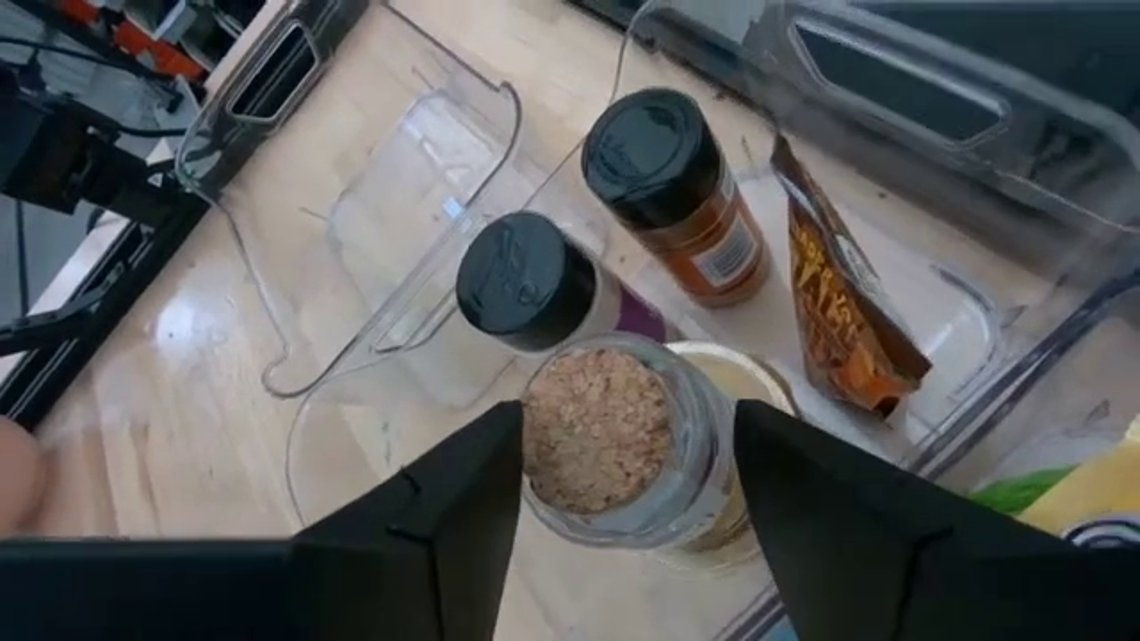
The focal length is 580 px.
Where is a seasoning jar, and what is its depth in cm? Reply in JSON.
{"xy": [654, 166], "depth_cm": 18.7}
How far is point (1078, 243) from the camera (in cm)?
20.3
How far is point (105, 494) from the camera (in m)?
0.490
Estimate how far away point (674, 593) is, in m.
0.245
